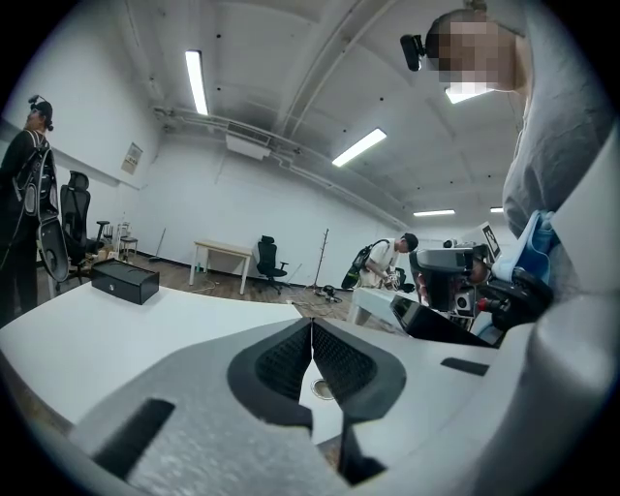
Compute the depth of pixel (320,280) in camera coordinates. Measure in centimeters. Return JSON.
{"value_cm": 412.5}
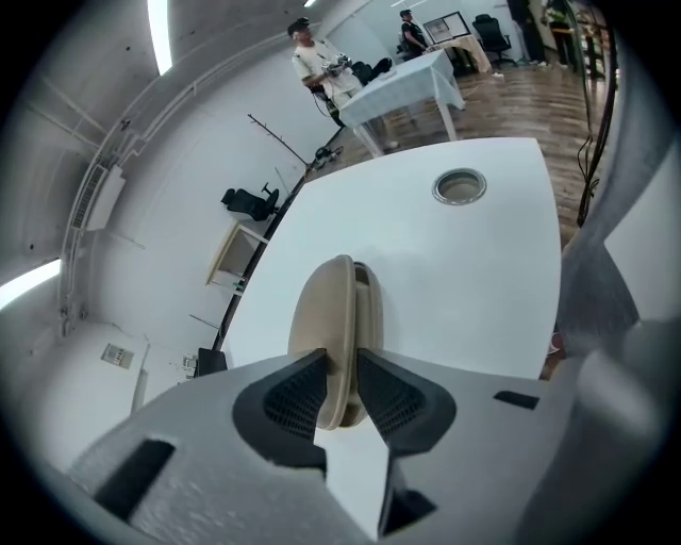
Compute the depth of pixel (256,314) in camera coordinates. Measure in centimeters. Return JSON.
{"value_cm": 35.5}
